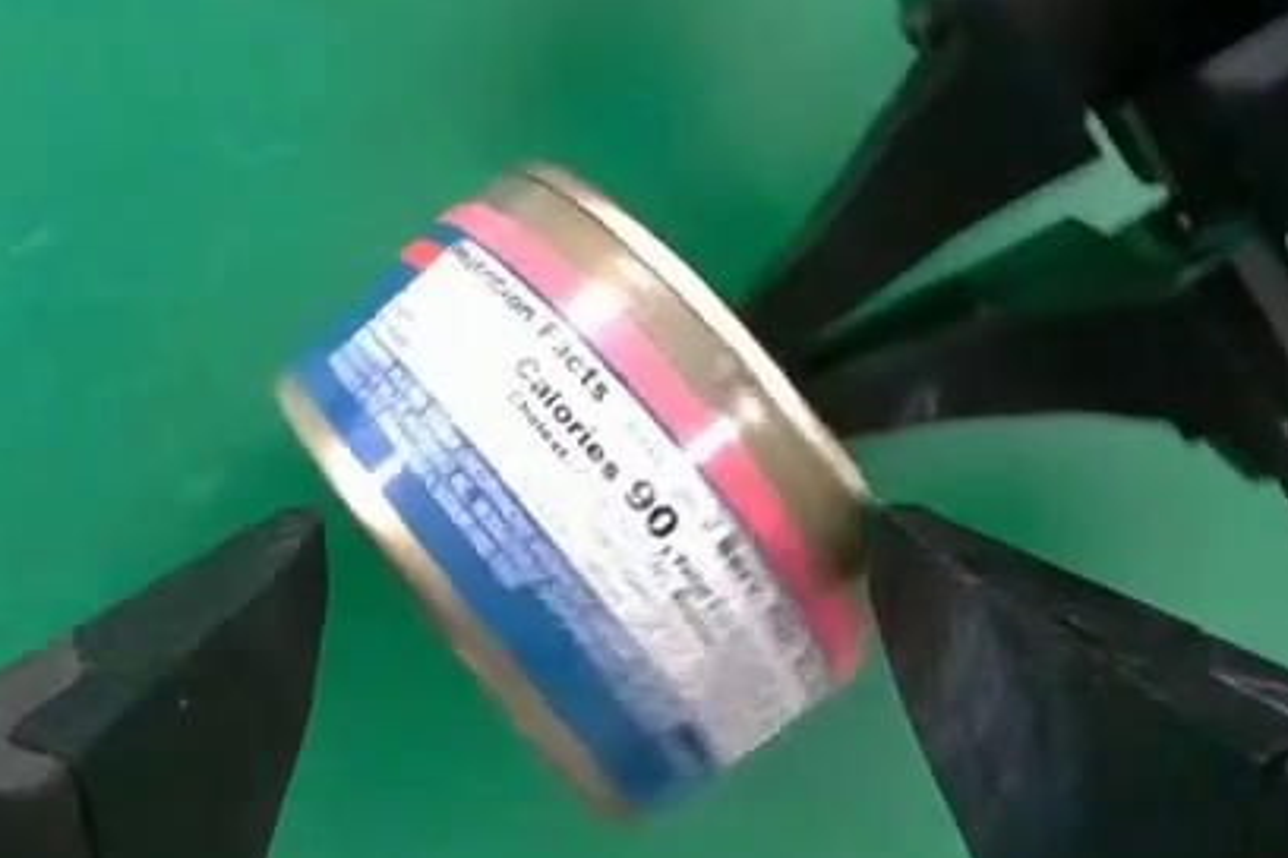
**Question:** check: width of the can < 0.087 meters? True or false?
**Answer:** true

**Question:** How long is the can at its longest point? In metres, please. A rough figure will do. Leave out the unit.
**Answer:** 0.07

